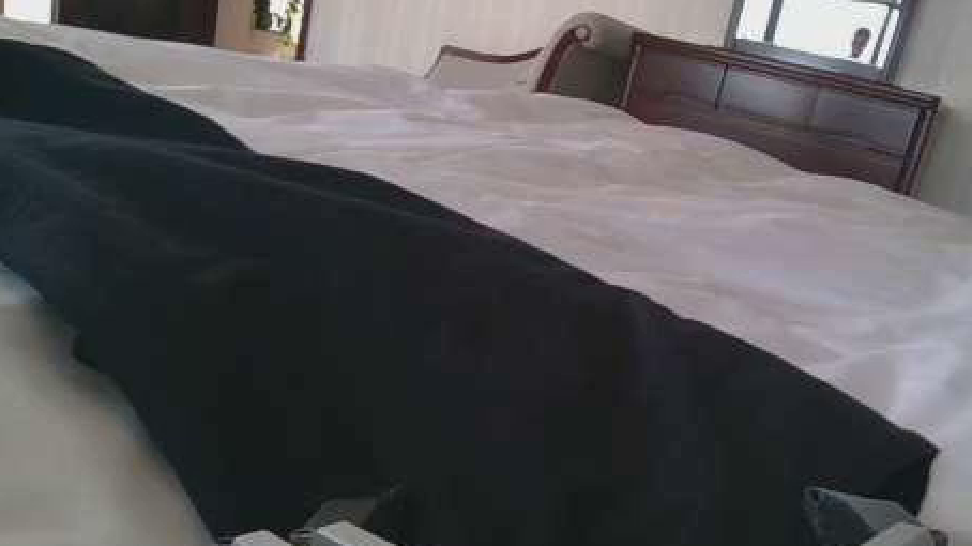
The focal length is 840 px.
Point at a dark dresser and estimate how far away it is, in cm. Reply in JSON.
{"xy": [831, 123], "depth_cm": 295.1}
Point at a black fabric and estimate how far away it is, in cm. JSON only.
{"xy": [313, 335], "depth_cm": 26.4}
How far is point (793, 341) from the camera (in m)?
0.43
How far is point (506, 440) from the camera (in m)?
0.25
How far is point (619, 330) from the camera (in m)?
0.29
